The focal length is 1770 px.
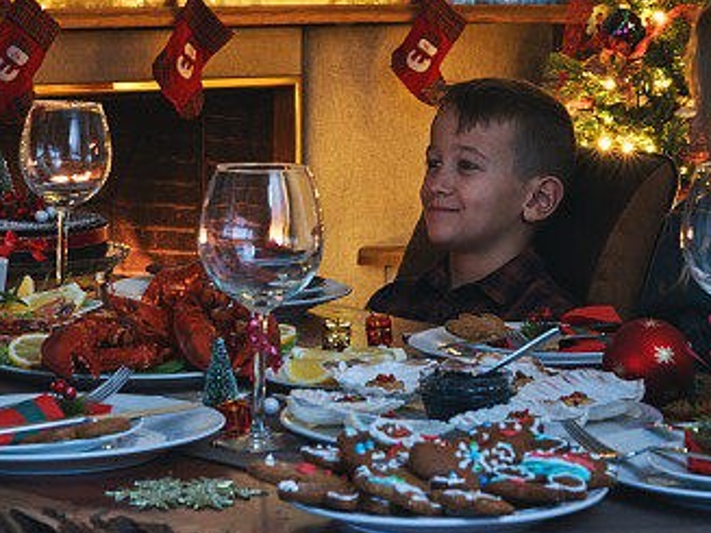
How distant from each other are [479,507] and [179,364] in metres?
0.57

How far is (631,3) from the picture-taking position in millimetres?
4314

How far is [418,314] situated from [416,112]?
264 centimetres

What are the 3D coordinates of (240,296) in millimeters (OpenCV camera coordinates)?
(-86, 23, 1325)

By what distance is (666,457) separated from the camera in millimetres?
1194

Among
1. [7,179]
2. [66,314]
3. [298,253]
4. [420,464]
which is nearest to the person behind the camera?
[420,464]

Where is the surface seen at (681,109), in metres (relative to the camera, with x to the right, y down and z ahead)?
(0.76, -0.37, 4.13)

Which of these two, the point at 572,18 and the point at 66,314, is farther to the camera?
the point at 572,18

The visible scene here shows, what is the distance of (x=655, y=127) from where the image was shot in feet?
13.9

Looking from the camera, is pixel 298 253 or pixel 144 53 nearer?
pixel 298 253

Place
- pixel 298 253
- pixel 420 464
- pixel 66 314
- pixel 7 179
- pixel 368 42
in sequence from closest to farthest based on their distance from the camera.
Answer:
pixel 420 464
pixel 298 253
pixel 66 314
pixel 7 179
pixel 368 42

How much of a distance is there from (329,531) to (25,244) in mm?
1177

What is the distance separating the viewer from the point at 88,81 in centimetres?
421

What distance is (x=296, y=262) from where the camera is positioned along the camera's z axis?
4.25ft

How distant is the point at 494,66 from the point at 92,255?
10.3 ft

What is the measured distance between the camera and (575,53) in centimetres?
456

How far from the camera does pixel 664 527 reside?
1097mm

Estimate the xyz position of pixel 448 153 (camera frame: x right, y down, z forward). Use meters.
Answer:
(0.14, -0.17, 2.59)

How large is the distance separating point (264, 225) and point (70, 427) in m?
0.20

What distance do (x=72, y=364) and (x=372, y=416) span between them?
320 millimetres

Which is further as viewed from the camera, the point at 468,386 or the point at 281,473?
the point at 468,386

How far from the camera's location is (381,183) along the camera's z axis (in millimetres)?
4992

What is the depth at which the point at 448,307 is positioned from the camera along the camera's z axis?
2429 millimetres
